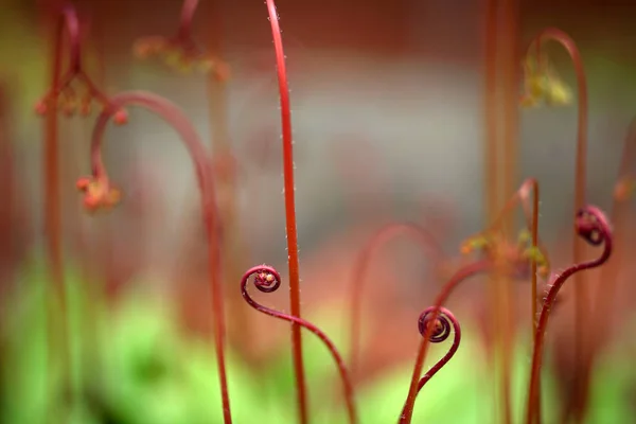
The actual distance between the tightly curled spiral at column 593, row 225 and the coiled tendril at column 439, row 336 is close to 1 inch.
